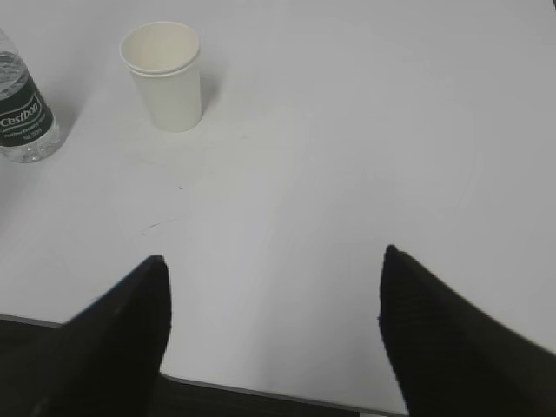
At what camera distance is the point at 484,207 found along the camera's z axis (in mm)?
397

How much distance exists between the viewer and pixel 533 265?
36.4 cm

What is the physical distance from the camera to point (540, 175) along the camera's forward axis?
1.380ft

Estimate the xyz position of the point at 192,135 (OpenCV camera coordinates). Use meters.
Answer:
(-0.091, -0.059, 0.442)

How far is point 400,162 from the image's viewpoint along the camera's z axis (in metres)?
0.43

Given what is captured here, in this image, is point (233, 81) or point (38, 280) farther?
point (233, 81)

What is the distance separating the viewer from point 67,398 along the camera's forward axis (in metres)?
0.06

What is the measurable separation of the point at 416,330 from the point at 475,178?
0.36 meters

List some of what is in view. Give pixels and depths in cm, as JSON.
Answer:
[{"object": "table", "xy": [365, 130], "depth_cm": 45.1}]

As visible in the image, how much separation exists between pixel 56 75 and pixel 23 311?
11.08 inches

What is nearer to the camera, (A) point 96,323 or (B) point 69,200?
(A) point 96,323

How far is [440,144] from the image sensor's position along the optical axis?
0.44m

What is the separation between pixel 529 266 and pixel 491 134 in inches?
5.99

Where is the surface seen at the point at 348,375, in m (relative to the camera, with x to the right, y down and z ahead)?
(0.050, 0.132, 0.310)

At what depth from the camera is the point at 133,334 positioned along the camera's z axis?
0.302ft

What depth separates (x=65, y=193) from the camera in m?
0.40

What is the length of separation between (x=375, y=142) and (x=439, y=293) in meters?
0.36

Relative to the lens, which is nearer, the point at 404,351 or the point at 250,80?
the point at 404,351
